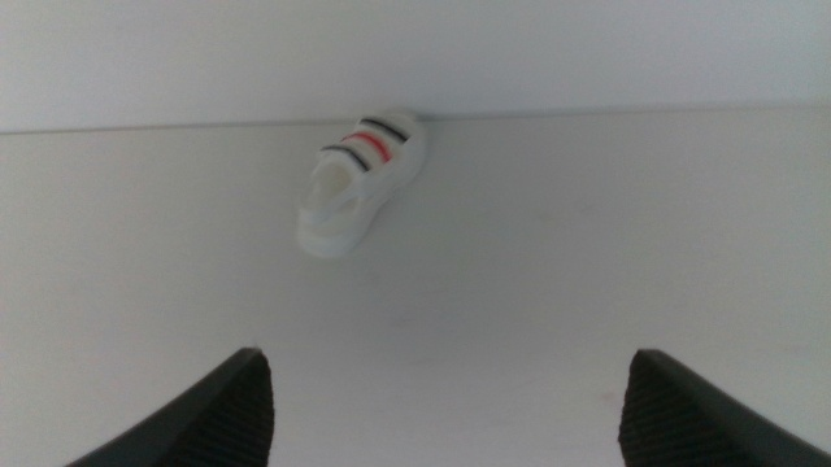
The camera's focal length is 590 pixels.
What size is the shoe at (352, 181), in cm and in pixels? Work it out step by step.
Actual span ≈ 12.8 cm
Edges: (300, 245), (408, 114)
Apparent span = sqrt((408 - 300)^2 + (245 - 114)^2) = 170 px
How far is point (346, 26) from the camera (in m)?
0.392
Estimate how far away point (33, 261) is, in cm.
46.3
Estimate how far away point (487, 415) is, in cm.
35.8
